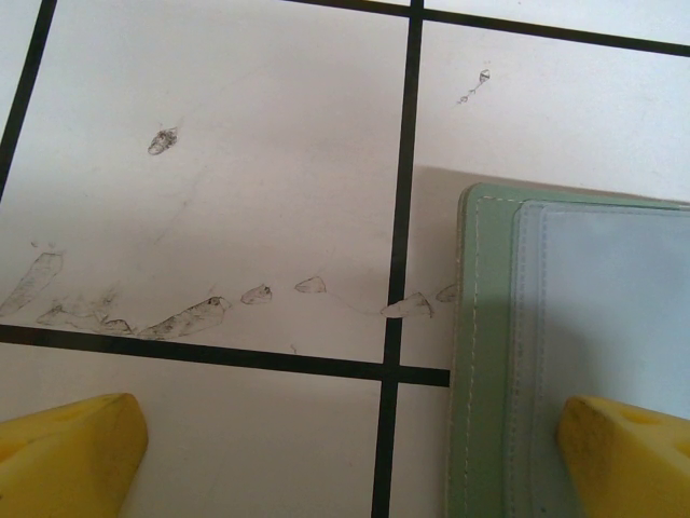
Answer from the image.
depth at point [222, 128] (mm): 110
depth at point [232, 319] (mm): 100
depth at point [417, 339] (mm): 102
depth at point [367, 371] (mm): 100
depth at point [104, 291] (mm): 100
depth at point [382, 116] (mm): 114
